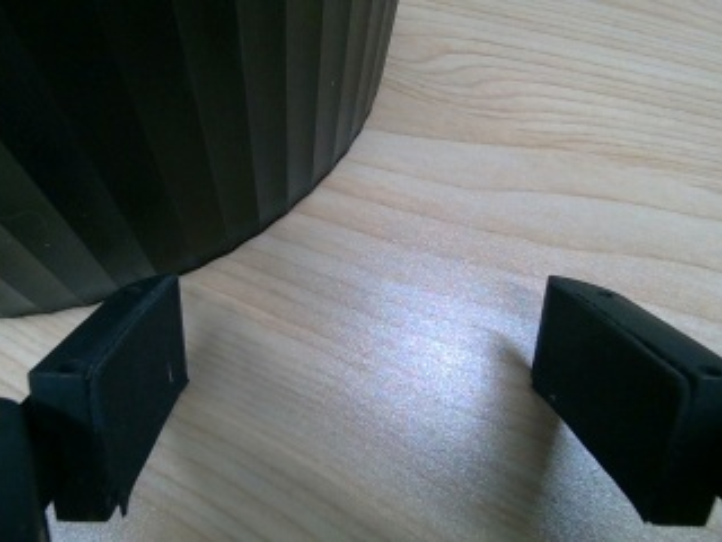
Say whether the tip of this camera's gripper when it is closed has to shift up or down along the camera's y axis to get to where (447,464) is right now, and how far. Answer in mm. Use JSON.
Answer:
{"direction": "down", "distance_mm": 31}

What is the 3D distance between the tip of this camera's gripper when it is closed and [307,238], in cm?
1.9

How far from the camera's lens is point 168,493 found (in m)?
0.09

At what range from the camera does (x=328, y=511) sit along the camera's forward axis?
9.0 cm

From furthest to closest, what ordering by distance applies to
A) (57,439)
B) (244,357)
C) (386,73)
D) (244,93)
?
(386,73) > (244,357) > (244,93) > (57,439)

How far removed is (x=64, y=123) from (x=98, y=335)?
0.095 feet

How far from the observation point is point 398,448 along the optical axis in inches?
3.81

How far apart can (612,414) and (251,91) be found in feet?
0.24

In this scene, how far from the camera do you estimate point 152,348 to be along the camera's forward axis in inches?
2.89

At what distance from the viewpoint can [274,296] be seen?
4.34 inches

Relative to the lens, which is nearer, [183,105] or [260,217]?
[183,105]

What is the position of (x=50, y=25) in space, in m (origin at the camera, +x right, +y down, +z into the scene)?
(-0.035, -0.028, 0.052)

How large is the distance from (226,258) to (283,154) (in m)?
0.03

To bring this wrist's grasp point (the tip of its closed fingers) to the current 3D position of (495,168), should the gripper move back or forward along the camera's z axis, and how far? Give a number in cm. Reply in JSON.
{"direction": "forward", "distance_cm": 2.1}

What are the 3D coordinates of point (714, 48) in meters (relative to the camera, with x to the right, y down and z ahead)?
(0.112, -0.071, 0.166)

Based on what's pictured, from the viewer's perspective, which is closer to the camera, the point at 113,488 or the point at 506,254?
the point at 113,488

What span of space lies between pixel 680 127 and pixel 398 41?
0.281 ft

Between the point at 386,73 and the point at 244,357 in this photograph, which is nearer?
the point at 244,357

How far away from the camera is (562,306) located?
8.4 cm

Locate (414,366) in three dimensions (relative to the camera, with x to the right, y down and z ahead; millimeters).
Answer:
(11, 20, 105)

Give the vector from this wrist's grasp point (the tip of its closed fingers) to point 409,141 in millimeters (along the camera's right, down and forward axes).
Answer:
(14, -42, 24)

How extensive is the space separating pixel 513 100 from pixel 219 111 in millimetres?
100

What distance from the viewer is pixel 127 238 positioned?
8.7 centimetres

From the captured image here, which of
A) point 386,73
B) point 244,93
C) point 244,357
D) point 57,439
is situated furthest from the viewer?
point 386,73

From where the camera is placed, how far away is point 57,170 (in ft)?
0.22

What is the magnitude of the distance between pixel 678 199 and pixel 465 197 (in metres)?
0.06

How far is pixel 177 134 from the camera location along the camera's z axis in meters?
0.07
